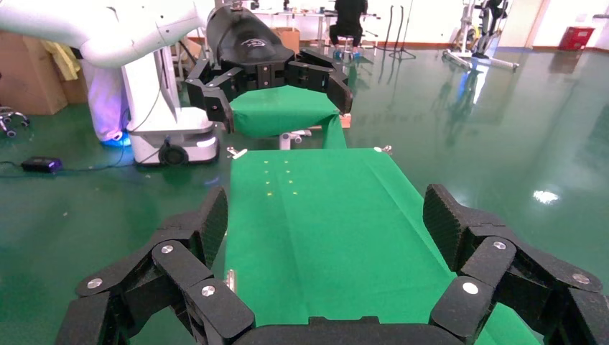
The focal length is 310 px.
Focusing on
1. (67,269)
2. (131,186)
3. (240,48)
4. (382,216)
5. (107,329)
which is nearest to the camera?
(107,329)

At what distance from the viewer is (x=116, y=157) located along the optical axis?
2.068 meters

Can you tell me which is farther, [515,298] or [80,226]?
[80,226]

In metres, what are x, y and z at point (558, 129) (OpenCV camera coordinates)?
(2.043, -0.381, 2.516)

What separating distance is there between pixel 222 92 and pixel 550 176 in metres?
2.335

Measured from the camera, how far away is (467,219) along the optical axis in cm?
11.7

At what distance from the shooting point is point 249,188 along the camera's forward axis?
0.937m

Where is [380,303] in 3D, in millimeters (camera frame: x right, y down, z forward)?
(146, 252, 617)

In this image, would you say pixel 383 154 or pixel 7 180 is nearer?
pixel 383 154

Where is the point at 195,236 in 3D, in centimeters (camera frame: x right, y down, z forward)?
(-4.0, 2.2, 11.1)

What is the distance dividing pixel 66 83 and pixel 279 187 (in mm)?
2859

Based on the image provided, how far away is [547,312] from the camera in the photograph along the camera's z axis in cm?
9.2

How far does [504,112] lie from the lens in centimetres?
279.7

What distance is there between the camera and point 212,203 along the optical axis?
0.421 ft

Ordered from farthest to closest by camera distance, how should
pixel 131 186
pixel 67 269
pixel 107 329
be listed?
1. pixel 131 186
2. pixel 67 269
3. pixel 107 329

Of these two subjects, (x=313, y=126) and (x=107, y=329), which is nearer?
(x=107, y=329)

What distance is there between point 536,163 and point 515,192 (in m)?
0.448

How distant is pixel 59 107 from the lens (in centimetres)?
272.1

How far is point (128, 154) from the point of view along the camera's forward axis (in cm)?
209.1

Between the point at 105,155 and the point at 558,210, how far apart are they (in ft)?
9.036

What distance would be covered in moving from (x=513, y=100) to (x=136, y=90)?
3.261 m

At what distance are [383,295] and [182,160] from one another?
1.666 metres

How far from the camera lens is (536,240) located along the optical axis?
1497 millimetres
